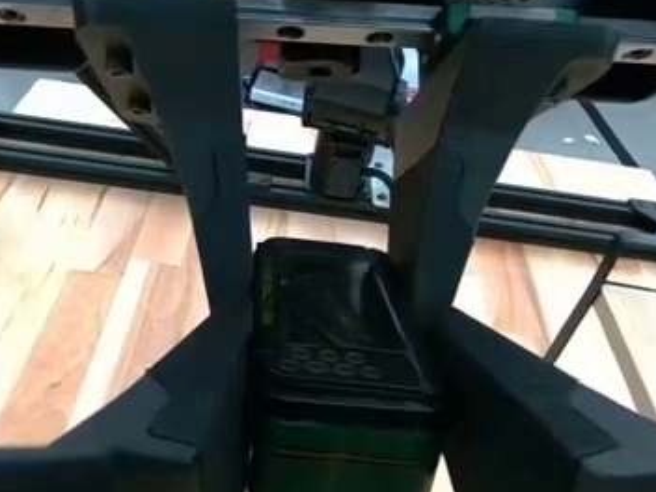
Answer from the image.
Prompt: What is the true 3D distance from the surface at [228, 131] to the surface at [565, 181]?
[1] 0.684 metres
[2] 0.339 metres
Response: 1

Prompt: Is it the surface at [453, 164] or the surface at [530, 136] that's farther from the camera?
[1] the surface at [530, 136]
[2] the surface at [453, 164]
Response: 1

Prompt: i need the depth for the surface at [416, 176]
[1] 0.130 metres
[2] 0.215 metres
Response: 1

